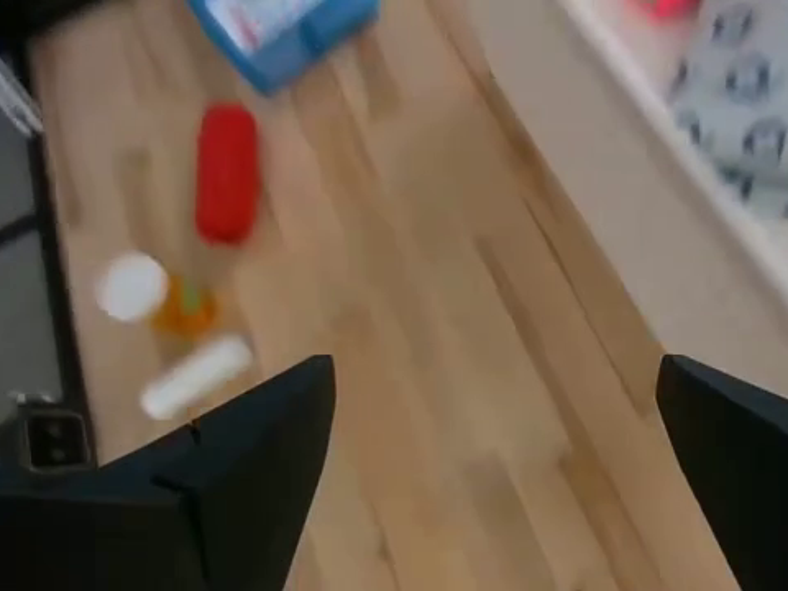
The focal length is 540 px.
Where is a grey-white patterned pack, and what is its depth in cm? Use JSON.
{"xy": [778, 64], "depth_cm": 32.3}
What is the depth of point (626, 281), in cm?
35.0
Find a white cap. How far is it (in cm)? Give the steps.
Pixel: (132, 284)
Edges: (107, 313), (157, 263)
Size in the image = √((157 - 107)² + (313 - 263)²) = 71 px
True size ≈ 4.6 cm
Depth = focal length × true size / size in the image = 540 × 4.6 / 71 = 35.0 cm
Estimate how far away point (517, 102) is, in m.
0.394
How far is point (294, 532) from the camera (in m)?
0.086
